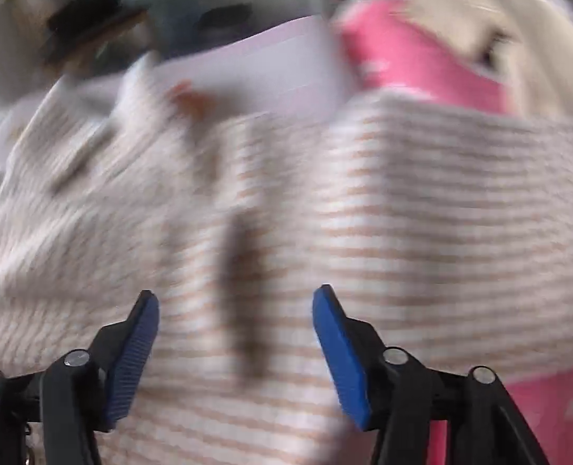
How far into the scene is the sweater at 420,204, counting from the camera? The sweater at 420,204 has a depth from the camera of 16.5 centimeters.
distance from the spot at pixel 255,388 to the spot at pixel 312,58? In the real scene, the spot at pixel 255,388 and the spot at pixel 312,58 are separated by 30.2 centimeters, point to point.
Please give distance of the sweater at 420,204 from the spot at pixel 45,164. The 3D distance between the sweater at 420,204 and the spot at pixel 45,164 comes to 34.6 centimeters.
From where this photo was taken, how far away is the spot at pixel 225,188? Looking through the camera, the spot at pixel 225,188 is about 23.3 centimeters away.
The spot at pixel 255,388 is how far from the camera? From the look of it, the spot at pixel 255,388 is 15.2 centimeters from the camera.
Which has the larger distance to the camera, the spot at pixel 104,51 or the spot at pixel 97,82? Checking the spot at pixel 104,51 against the spot at pixel 97,82, the farther from the camera turns out to be the spot at pixel 104,51.
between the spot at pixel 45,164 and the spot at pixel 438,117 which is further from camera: As for the spot at pixel 45,164 and the spot at pixel 438,117, the farther away is the spot at pixel 45,164.
